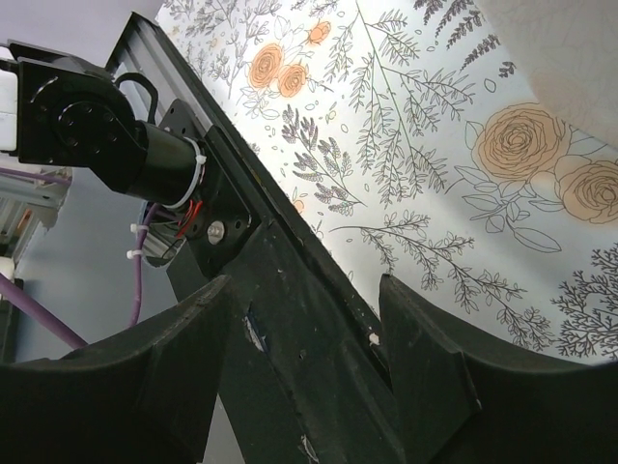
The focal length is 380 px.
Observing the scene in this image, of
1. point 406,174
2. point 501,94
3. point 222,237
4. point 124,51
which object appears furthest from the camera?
point 124,51

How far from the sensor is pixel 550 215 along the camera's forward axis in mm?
167

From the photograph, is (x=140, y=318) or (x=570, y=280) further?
(x=140, y=318)

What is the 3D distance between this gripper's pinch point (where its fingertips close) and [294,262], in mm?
112

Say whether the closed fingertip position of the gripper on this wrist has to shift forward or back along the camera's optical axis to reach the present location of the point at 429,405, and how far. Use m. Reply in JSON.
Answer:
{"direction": "back", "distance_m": 0.062}

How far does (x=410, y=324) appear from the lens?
0.10m

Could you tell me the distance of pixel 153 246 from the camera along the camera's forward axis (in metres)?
0.38

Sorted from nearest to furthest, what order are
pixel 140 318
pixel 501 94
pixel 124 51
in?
pixel 501 94 → pixel 140 318 → pixel 124 51

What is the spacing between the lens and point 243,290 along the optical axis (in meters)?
0.28

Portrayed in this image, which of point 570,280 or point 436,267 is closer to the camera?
point 570,280

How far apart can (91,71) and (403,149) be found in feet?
0.71

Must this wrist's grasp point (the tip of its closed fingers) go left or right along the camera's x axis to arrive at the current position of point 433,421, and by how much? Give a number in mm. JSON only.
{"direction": "right", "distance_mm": 29}

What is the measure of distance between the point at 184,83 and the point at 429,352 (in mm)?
401

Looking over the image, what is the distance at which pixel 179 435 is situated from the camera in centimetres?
8.8

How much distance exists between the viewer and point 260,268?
0.918 feet

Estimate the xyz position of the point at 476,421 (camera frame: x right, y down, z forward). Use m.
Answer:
(0.028, 0.031, 0.063)

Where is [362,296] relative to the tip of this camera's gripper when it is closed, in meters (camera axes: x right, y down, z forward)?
(0.032, 0.016, 0.070)

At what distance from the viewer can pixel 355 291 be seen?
0.23 meters

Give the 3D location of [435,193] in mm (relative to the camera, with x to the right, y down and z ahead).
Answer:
(67, -23, 203)

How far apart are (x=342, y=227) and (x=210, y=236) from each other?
5.04 inches

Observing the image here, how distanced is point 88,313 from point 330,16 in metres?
0.41

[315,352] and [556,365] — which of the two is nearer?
[556,365]

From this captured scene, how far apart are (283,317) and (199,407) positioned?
154 mm

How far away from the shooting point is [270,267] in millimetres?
274

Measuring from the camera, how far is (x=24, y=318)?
1.916ft

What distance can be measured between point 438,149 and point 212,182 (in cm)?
19.4

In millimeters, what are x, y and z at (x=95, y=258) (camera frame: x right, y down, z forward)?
(-263, 27, 462)
